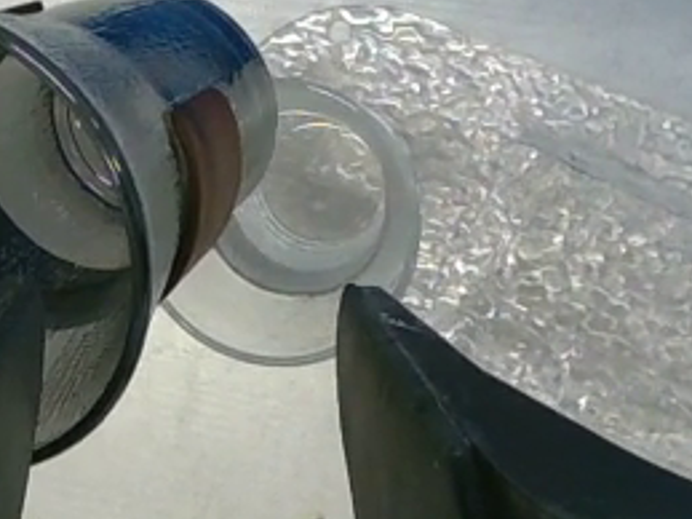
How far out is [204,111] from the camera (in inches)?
8.30

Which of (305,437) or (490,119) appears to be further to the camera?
(305,437)

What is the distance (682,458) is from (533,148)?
0.416ft

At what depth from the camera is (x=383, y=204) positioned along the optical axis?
40.3 centimetres

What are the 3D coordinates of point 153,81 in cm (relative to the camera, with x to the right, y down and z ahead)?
(-3.6, -3.4, 19.5)

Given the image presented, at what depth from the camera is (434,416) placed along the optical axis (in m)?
0.096

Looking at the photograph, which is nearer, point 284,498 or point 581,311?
point 581,311

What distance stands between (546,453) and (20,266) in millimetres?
162

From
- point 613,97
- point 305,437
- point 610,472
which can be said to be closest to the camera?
point 610,472

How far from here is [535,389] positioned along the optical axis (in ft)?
1.359

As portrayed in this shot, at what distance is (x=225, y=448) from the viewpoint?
1.429ft

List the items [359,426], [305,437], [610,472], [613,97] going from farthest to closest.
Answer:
[305,437]
[613,97]
[359,426]
[610,472]

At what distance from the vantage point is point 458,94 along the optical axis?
1.298ft

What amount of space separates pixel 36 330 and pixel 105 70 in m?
0.057

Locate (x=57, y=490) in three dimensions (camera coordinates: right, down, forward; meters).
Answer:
(-0.124, 0.099, 0.449)

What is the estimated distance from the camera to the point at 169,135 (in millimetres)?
190

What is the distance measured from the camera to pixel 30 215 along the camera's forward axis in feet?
0.752

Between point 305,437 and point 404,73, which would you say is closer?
point 404,73

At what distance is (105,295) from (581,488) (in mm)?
154

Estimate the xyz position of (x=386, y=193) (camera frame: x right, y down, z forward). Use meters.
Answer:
(0.014, -0.025, 0.403)

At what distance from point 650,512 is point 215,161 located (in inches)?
5.94

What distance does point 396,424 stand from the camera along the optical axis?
0.348 feet

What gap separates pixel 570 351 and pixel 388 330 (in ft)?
0.988
